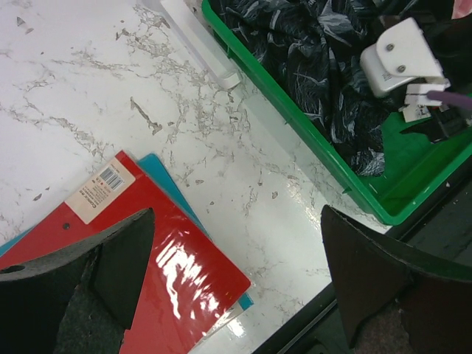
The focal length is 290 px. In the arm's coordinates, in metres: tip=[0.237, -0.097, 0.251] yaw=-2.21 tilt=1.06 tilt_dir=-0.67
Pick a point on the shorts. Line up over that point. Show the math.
Shorts: at (318, 66)
Where the gripper would land: (229, 224)
Error right in the picture ~ 0.106 m
Error up in the picture ~ 0.189 m
Picture right, in the arm's axes = (cos(yaw), sin(yaw)) = (cos(-2.21), sin(-2.21)) = (-0.597, -0.803)
Picture up, in the arm's axes = (-sin(yaw), cos(yaw)) = (0.803, -0.597)
Move = error right * picture right + error up * picture up = 0.106 * (-0.597, -0.803) + 0.189 * (0.803, -0.597) = (0.088, -0.198) m
New position = tip + move = (0.237, -0.097) + (0.088, -0.198) = (0.325, -0.295) m
Length of the move = sqrt(0.088**2 + (-0.198)**2) = 0.217 m
Lined up already (within 0.02 m)? 0.217 >= 0.02, so no
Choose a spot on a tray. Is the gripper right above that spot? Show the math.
Tray: at (295, 122)
Where the gripper would land: (229, 224)
Error right in the picture ~ 0.082 m
Error up in the picture ~ 0.127 m
Picture right, in the arm's axes = (cos(yaw), sin(yaw)) = (cos(-2.21), sin(-2.21)) = (-0.597, -0.803)
Picture up, in the arm's axes = (-sin(yaw), cos(yaw)) = (0.803, -0.597)
Move = error right * picture right + error up * picture up = 0.082 * (-0.597, -0.803) + 0.127 * (0.803, -0.597) = (0.053, -0.142) m
New position = tip + move = (0.237, -0.097) + (0.053, -0.142) = (0.290, -0.239) m
Length of the move = sqrt(0.053**2 + (-0.142)**2) = 0.152 m
Lined up (within 0.02 m)? 0.152 >= 0.02, so no
